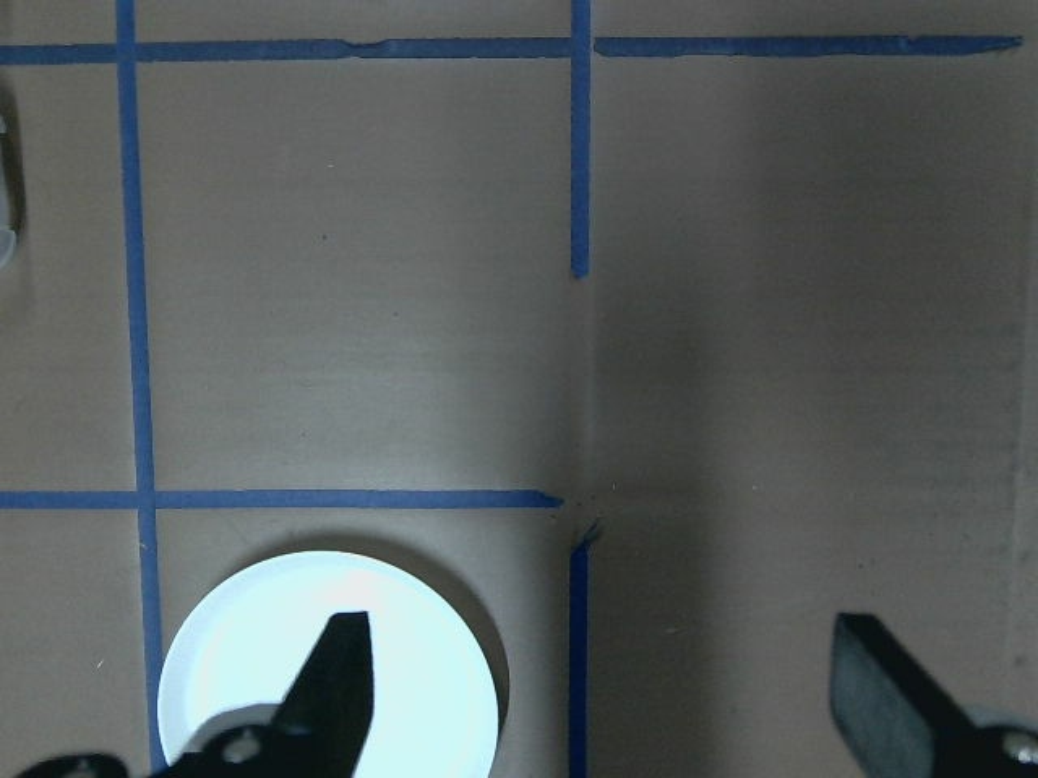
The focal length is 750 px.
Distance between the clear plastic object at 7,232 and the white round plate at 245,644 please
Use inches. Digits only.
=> 10.1
